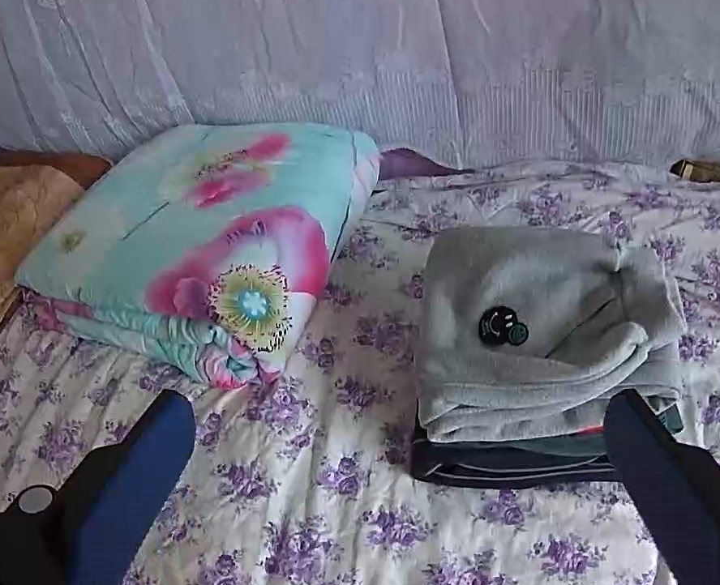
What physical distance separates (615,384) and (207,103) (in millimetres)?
754

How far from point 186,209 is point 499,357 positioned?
0.445 metres

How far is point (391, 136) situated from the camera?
0.777 meters

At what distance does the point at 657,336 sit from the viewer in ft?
1.174

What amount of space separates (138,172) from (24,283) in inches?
9.92

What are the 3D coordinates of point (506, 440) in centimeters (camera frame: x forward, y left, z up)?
(42.1, -12.9, -13.4)

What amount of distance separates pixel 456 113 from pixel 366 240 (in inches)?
9.42

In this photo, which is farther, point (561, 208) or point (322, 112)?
point (322, 112)

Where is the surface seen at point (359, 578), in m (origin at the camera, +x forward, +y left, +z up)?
(0.395, 0.005, -0.257)

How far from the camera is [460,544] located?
41.2cm

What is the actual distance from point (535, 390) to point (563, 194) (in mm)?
380

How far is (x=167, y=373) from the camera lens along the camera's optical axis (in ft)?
1.873

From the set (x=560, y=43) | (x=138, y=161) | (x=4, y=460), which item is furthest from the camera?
(x=138, y=161)

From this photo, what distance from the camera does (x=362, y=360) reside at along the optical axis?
581mm

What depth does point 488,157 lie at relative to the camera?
2.431 ft

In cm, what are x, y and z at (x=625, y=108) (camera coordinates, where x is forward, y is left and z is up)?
(59.1, -36.8, 25.3)

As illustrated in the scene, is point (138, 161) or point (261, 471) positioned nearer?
point (261, 471)

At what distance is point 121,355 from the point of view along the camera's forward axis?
591 millimetres

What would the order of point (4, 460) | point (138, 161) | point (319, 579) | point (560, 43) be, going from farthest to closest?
point (138, 161) → point (560, 43) → point (4, 460) → point (319, 579)

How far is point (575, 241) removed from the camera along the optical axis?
439 millimetres

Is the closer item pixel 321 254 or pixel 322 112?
pixel 321 254

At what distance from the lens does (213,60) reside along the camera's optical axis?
0.728 m

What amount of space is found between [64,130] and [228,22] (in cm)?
45.1
